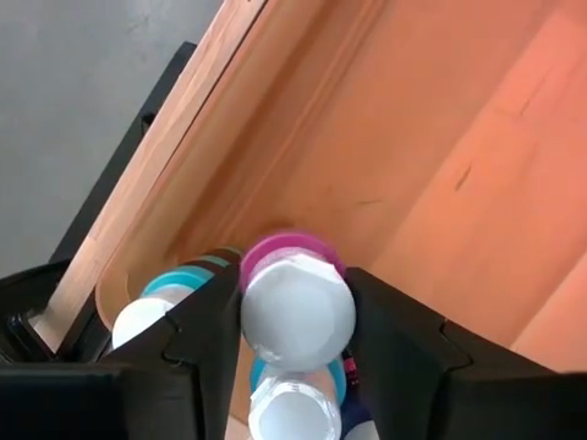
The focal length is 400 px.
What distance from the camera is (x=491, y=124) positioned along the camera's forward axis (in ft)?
0.646

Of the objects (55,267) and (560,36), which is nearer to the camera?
(560,36)

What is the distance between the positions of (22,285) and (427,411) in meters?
0.226

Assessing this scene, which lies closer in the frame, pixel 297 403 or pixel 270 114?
pixel 297 403

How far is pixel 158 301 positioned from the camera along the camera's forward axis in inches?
4.22

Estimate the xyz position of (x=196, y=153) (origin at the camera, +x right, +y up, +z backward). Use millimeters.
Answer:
(-41, 28, -163)

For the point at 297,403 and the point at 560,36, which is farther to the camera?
the point at 560,36

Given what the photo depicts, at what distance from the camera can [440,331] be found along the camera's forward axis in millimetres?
72

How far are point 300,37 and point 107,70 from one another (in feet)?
3.529

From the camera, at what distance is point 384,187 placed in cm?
20.2

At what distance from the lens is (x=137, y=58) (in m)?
1.062

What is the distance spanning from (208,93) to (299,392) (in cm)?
11.1

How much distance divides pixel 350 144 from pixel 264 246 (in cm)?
10.9

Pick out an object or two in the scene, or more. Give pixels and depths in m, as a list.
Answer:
- magenta bottle [295,306]: 0.090 m

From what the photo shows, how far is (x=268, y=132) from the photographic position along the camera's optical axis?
0.202 meters

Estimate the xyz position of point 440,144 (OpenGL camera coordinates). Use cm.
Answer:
(7.1, 3.6, -19.9)

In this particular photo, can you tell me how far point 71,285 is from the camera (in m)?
0.205

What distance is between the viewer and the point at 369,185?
0.662 feet
